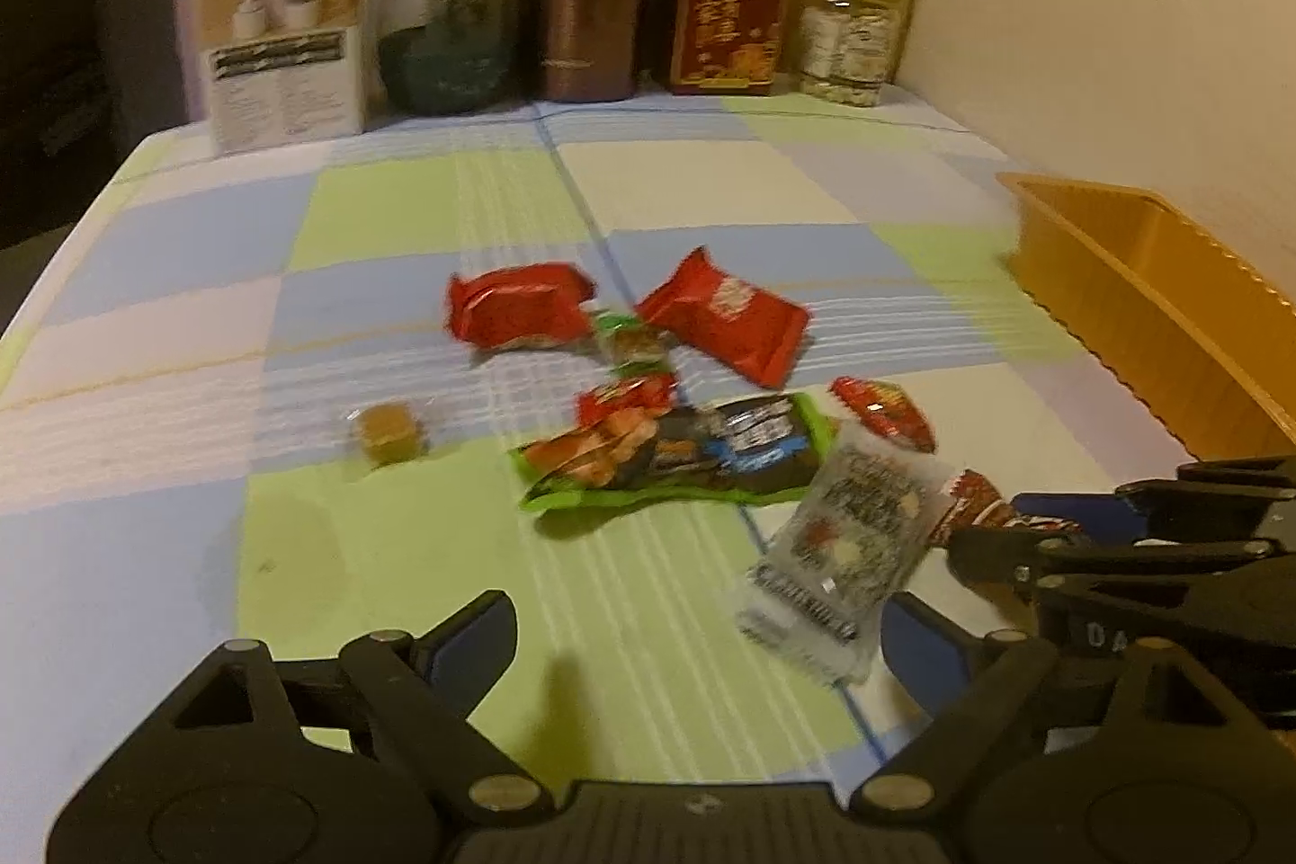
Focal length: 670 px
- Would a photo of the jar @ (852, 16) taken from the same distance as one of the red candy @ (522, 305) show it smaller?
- no
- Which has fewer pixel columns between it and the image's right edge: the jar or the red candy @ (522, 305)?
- the jar
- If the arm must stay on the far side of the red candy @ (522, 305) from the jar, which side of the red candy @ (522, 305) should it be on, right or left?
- left
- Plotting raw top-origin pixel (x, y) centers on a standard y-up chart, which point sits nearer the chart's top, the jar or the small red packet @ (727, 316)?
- the small red packet
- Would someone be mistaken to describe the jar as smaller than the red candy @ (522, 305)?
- yes
